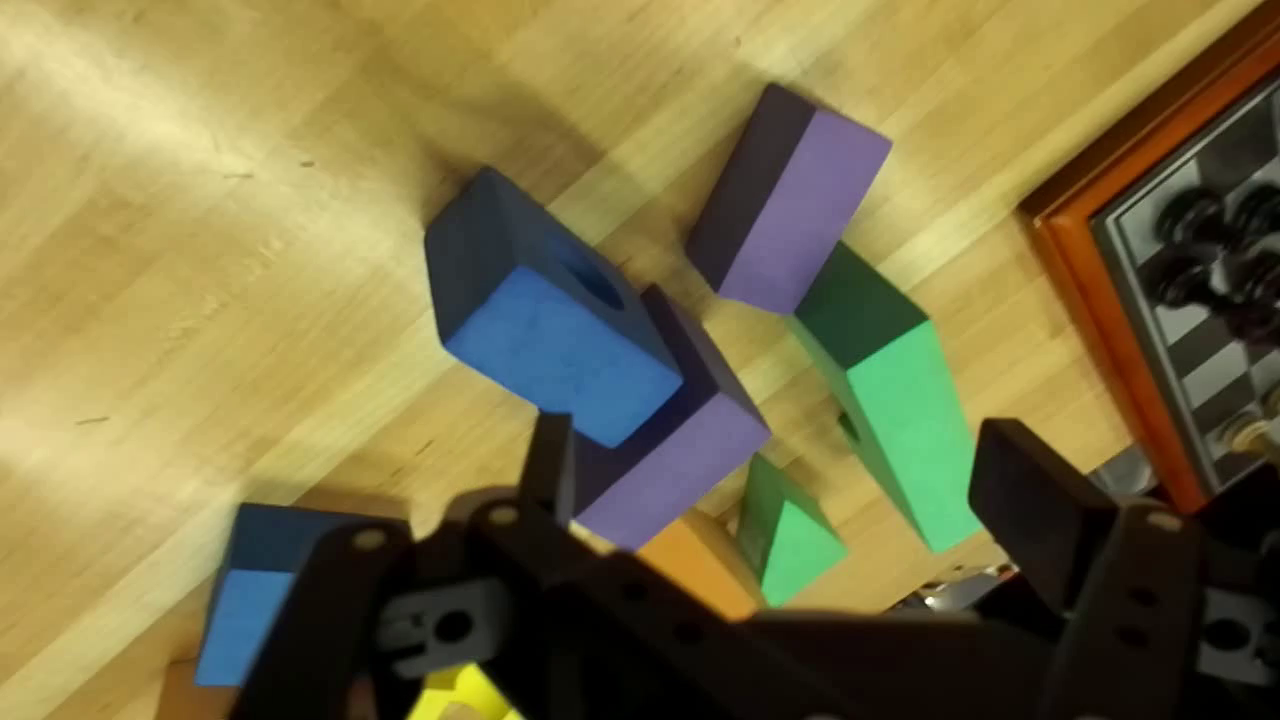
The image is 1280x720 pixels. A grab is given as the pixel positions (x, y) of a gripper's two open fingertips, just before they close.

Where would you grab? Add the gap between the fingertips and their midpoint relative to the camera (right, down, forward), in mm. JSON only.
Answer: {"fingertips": [[483, 386], [630, 245]], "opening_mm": 73, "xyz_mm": [-30, -15, 253]}

